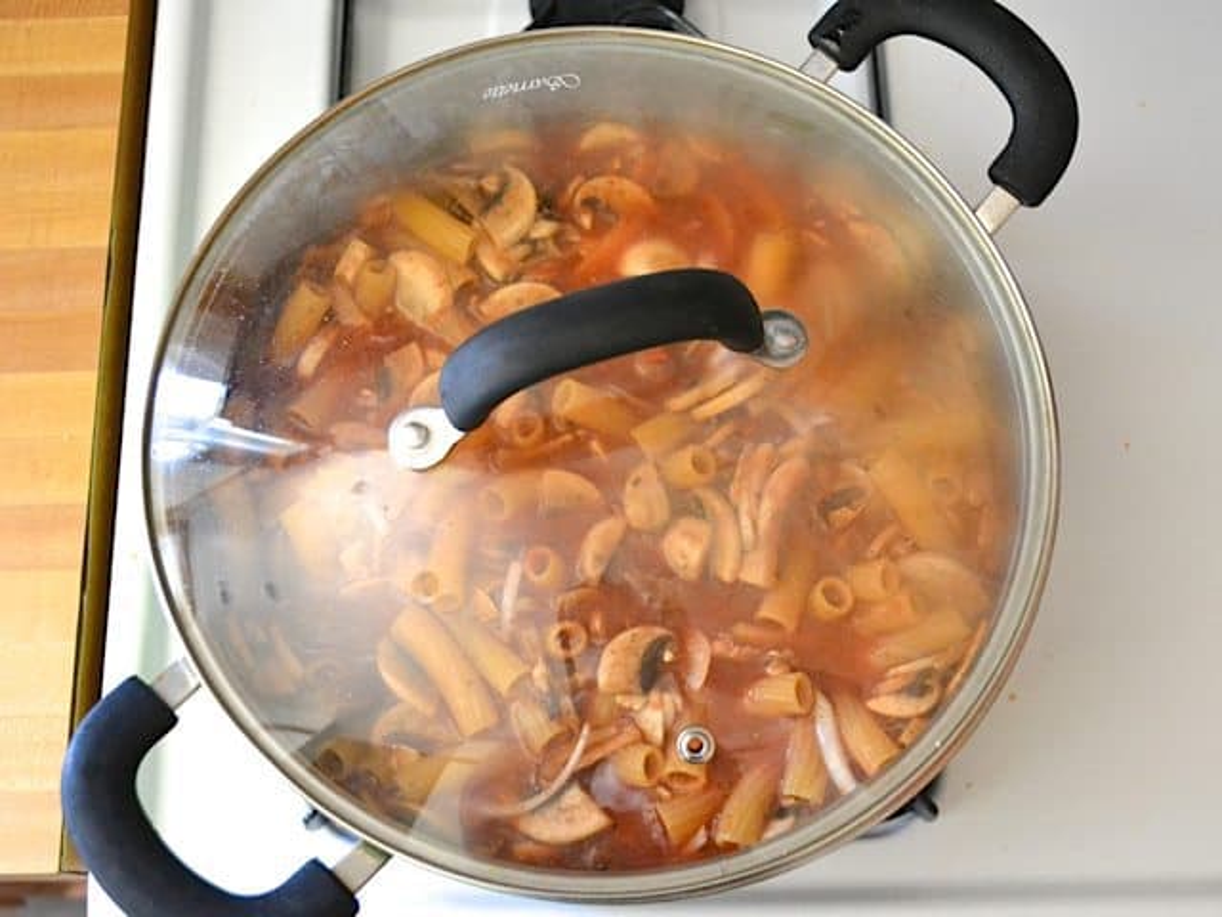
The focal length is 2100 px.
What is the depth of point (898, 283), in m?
0.744
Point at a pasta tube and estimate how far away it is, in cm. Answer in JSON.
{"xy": [447, 669], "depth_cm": 70.3}
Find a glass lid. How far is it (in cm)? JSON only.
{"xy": [590, 497], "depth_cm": 70.4}
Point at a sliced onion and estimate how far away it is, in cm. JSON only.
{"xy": [548, 788], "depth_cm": 70.5}
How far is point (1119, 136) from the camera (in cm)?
86.1
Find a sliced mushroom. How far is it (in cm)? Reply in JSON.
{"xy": [564, 818], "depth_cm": 70.4}
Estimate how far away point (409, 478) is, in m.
0.705
